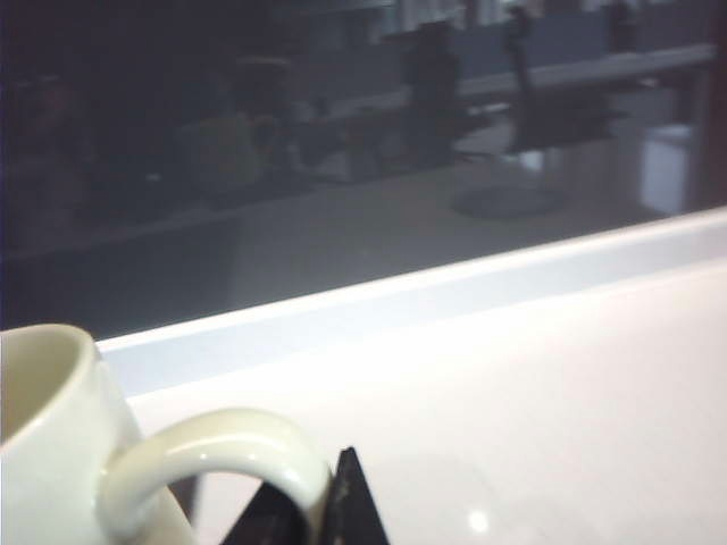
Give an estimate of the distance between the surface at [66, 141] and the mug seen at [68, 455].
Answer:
Taking depth into account, the surface at [66, 141] and the mug seen at [68, 455] are 38.8 cm apart.
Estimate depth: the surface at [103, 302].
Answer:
The surface at [103, 302] appears at a camera distance of 44.1 cm.
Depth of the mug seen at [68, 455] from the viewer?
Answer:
Along the camera's viewing axis, the mug seen at [68, 455] is 7.8 cm out.
